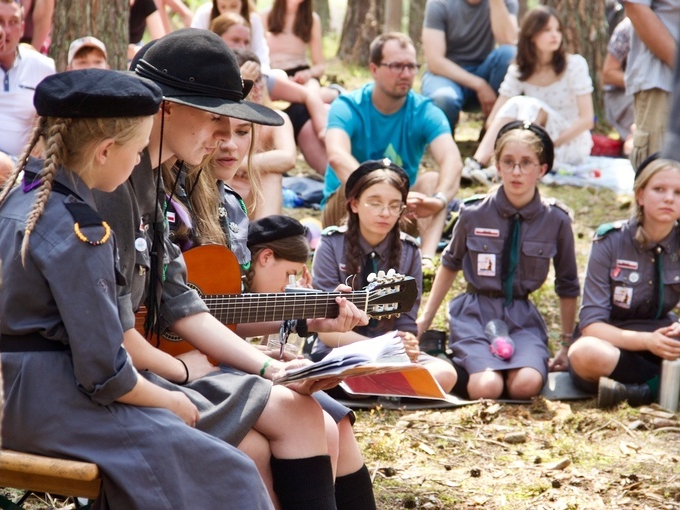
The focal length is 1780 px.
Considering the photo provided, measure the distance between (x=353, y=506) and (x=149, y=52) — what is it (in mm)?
1598

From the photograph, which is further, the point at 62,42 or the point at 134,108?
the point at 62,42

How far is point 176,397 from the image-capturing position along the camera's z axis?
467cm

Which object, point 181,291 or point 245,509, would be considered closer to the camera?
point 245,509

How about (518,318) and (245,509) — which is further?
(518,318)

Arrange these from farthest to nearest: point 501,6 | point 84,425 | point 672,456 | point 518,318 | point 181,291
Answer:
point 501,6
point 518,318
point 672,456
point 181,291
point 84,425

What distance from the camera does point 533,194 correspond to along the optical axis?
9.78 metres

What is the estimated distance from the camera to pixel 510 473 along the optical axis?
745cm

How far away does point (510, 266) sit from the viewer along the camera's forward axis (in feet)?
31.7

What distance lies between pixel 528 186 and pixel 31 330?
5667mm

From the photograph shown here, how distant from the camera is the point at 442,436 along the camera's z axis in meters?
8.19

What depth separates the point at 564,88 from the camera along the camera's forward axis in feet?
48.9

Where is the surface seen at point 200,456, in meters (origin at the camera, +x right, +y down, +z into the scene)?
(-0.35, 0.51, 4.49)

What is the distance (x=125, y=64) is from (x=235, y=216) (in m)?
4.56

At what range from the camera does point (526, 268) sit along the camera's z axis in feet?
31.9

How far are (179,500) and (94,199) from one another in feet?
3.02

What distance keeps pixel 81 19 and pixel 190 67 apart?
5822mm

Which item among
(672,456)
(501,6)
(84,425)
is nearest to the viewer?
(84,425)

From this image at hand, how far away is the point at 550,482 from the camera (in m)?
7.21

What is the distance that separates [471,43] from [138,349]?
1185 cm

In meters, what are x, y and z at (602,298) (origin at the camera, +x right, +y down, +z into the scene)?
(1.40, 0.23, 9.49)

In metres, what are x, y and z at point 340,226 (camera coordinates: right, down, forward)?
(0.00, -0.15, 9.33)

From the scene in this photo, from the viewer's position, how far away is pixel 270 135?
11612 mm
